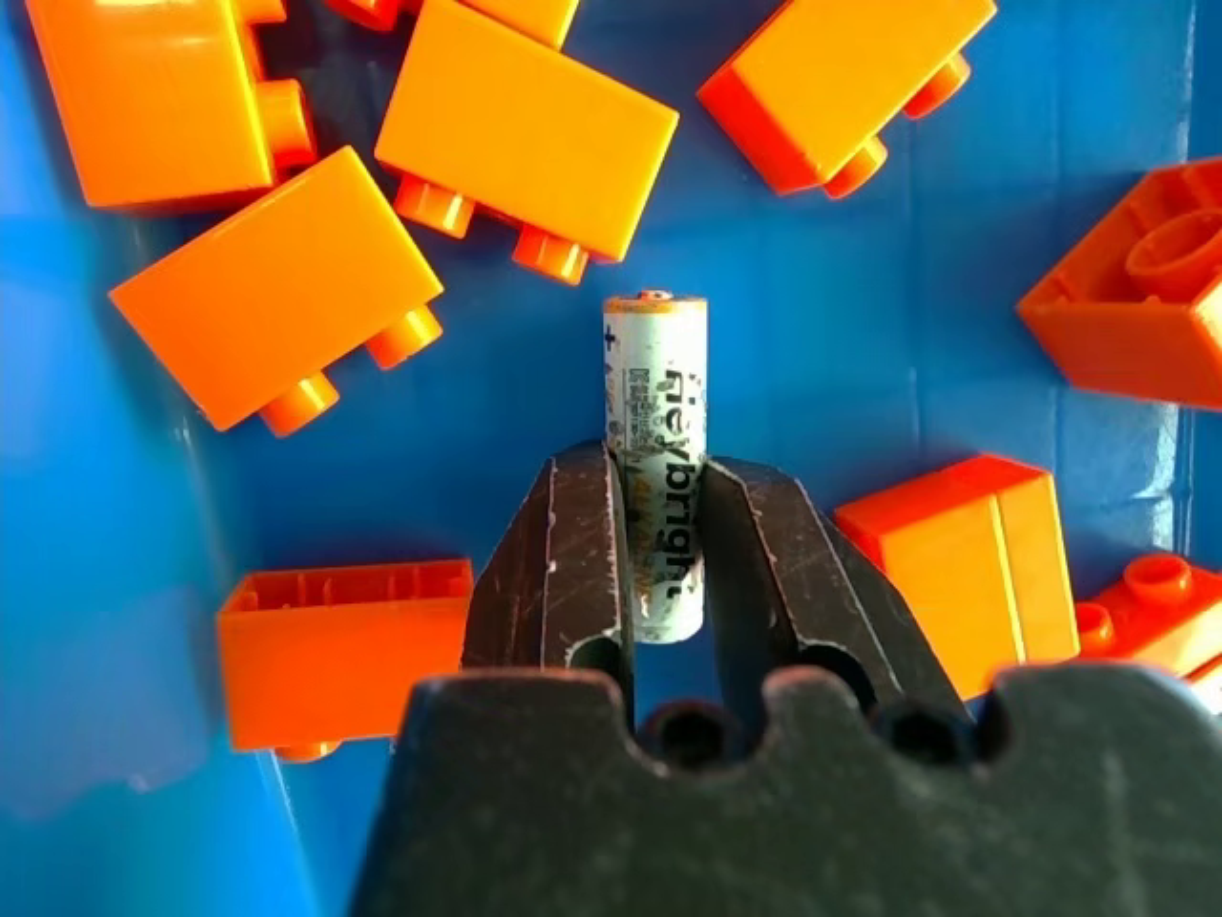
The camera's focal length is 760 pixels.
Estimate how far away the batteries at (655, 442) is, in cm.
10.8
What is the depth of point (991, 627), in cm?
12.1
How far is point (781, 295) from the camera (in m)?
0.124
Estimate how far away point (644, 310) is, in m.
0.098
